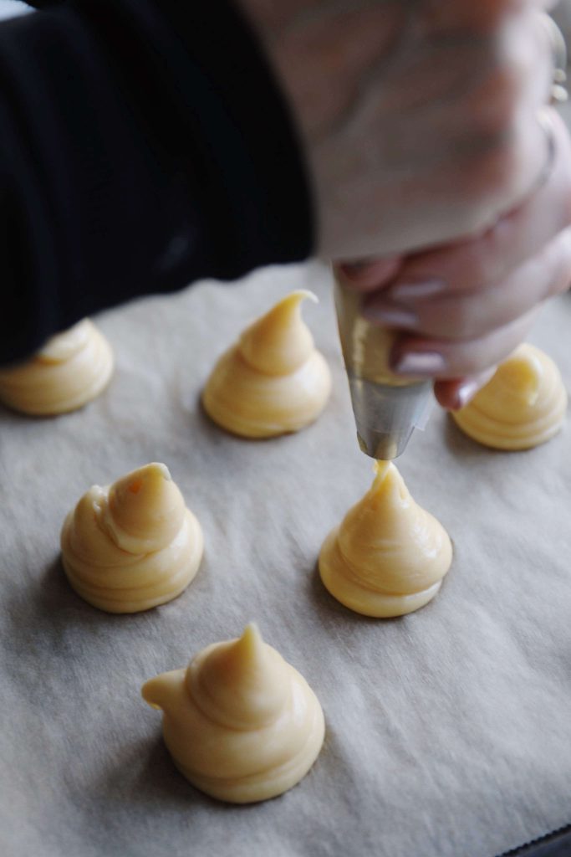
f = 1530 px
- For my lab report, what is the width of the choux pastry dough at (240, 720)?
- 0.040 metres.
- Distance, the choux pastry dough at (240, 720) to the piping bag at (378, 384)?
- 0.104 metres.
- I need the width of the metal piping tip at (388, 415).
- 0.023 metres.
